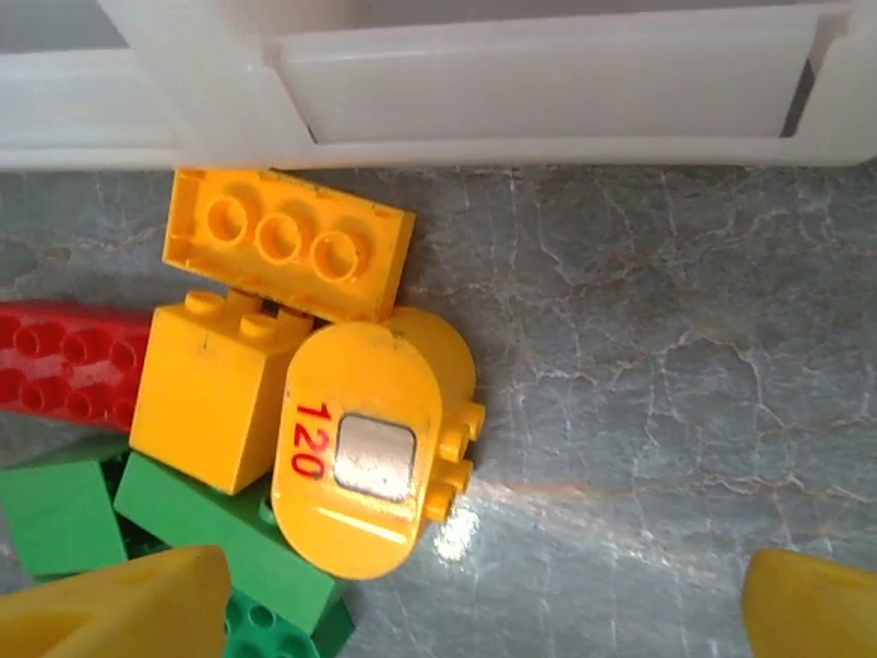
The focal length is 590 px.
**Question:** Does the end effector need a leftward or rightward shift to align with the legos seen at 227,391?
(A) right (B) left
**Answer:** B

**Question:** the containers seen at 541,90 less than 2 inches from the end effector fingertips
(A) Yes (B) No
**Answer:** B

**Question:** Moving forward 4.3 inches along where it's aimed, does the hand stay short of the legos seen at 227,391?
(A) Yes (B) No
**Answer:** B

